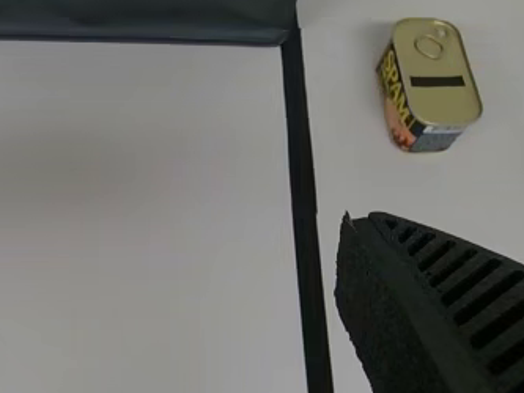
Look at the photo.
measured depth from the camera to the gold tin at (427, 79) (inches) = 18.5
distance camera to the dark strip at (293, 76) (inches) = 20.8
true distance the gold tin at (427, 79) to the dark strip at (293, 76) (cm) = 10.8
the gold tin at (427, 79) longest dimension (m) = 0.106
